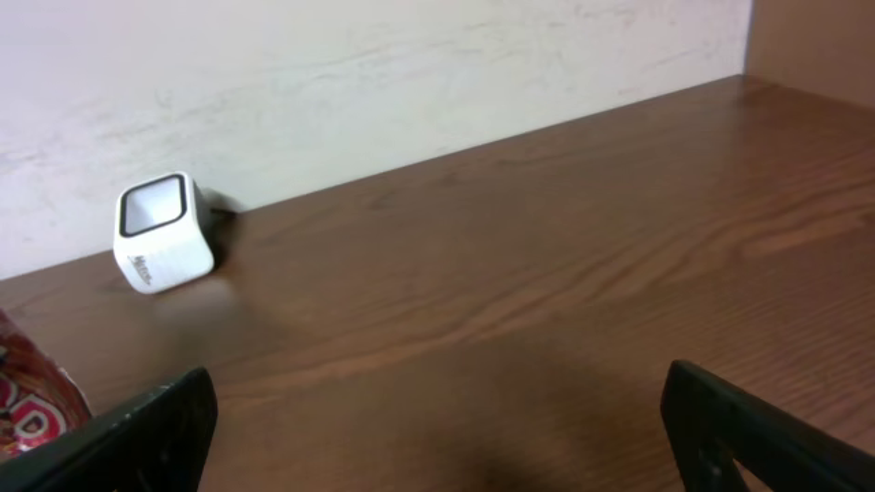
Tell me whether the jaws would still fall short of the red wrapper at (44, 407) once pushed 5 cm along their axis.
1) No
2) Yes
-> 2) Yes
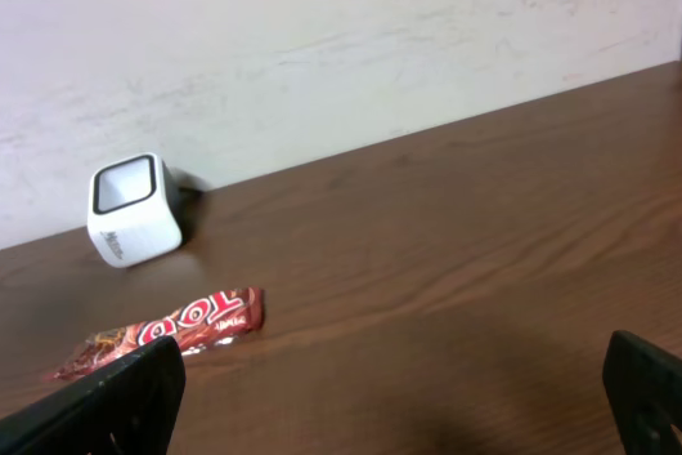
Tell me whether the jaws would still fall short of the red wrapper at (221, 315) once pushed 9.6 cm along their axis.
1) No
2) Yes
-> 2) Yes
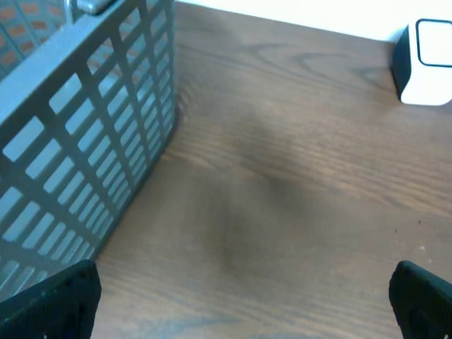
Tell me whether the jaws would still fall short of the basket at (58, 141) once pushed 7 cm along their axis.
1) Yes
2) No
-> 1) Yes
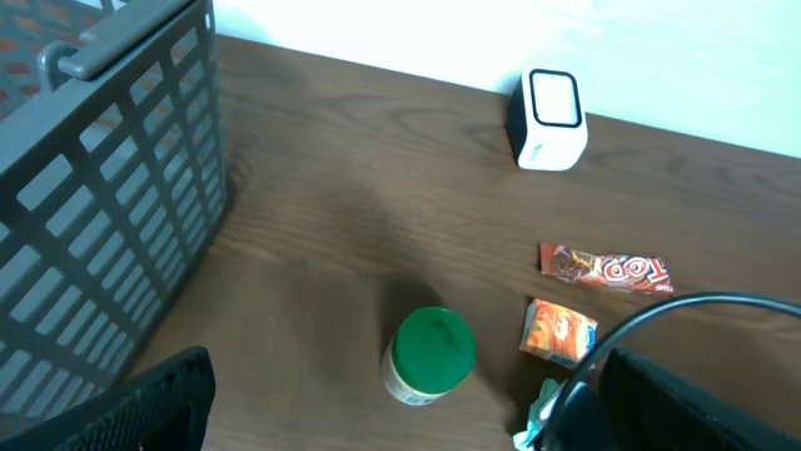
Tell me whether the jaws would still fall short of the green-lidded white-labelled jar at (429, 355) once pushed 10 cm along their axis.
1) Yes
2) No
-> 1) Yes
